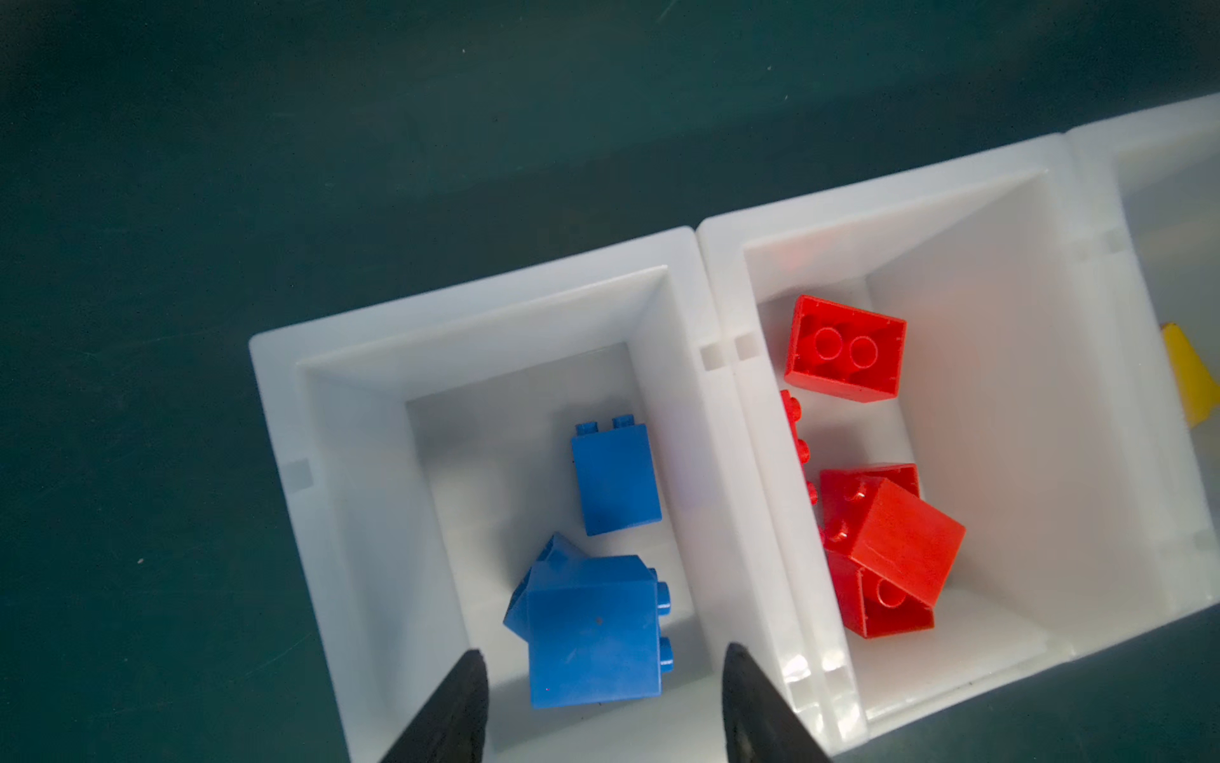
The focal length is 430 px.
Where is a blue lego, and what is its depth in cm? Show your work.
Pixel: (620, 499)
Edges: (578, 481), (653, 467)
Span in the image = sqrt((653 - 578)**2 + (481 - 467)**2) = 76 px
Actual span ~ 3.1 cm
Depth = focal length * actual span / span in the image = 430 * 3.1 / 76 = 17.5 cm
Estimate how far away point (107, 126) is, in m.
0.18
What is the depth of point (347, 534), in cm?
10.9
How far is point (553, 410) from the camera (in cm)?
19.0
